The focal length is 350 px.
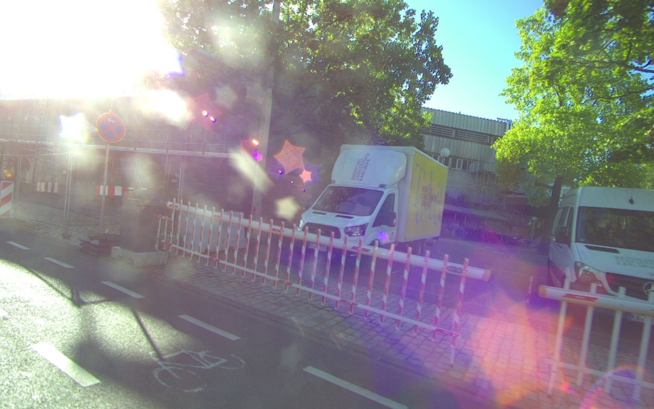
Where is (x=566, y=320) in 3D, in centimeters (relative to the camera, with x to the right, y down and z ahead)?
(439, 204, 634)

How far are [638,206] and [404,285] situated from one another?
15.2ft

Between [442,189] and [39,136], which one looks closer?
[442,189]

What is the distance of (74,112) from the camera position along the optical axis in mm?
23221

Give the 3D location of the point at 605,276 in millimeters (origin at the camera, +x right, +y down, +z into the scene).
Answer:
(4494, 1121, 5601)

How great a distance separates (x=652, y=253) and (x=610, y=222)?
173cm

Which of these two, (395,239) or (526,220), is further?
(526,220)

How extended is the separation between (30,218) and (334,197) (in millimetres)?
10677

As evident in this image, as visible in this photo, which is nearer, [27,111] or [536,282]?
[536,282]

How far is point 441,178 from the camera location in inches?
487

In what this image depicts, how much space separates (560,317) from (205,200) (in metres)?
11.1

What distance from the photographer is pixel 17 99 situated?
24.5 m

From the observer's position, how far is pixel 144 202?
6.67m

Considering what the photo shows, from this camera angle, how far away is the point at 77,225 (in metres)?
11.4

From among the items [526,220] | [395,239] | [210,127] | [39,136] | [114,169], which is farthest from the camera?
[526,220]

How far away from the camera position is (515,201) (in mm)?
39411

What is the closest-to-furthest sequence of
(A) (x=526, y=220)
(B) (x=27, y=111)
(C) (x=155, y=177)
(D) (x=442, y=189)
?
1. (D) (x=442, y=189)
2. (C) (x=155, y=177)
3. (B) (x=27, y=111)
4. (A) (x=526, y=220)

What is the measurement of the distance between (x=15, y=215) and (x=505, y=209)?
149ft

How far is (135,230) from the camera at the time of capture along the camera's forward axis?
22.5ft

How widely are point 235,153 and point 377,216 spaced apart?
10647 mm

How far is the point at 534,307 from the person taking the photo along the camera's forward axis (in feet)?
23.2

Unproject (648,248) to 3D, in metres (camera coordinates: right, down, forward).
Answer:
(5.51, 0.73, 5.97)

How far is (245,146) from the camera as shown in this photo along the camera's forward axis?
45.3 feet
